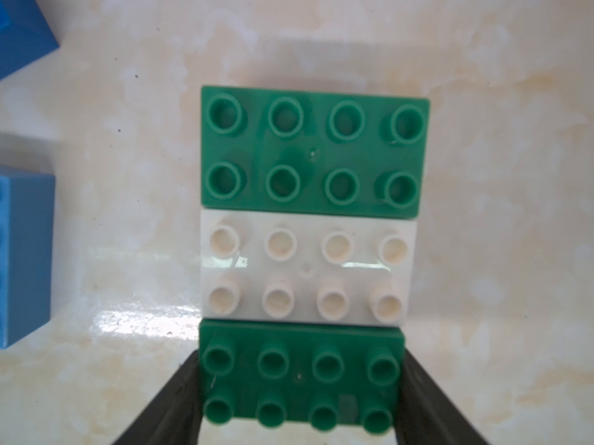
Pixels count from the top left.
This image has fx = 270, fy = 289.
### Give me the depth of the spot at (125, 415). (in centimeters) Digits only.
13.3

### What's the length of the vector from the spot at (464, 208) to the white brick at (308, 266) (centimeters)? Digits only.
8.2

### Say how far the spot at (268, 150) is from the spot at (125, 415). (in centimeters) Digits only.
14.2

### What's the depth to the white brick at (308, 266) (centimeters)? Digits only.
7.9

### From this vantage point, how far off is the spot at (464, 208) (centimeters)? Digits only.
11.8

